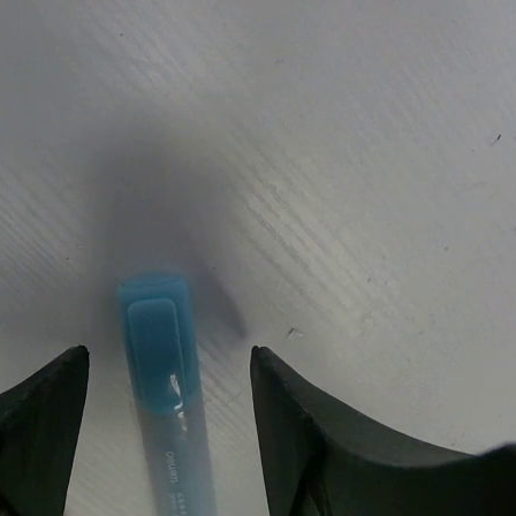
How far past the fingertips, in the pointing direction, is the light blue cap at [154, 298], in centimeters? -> 0.6
